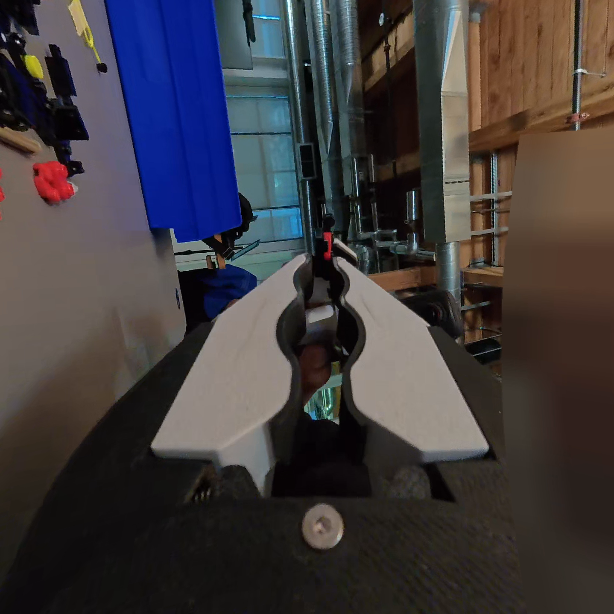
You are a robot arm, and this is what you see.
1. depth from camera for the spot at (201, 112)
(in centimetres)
37.7
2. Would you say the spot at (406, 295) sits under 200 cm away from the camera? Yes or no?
no
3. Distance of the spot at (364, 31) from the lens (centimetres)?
462.7
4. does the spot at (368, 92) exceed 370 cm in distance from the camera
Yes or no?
yes
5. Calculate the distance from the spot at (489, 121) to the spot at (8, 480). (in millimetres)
4017
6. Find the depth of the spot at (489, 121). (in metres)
3.139
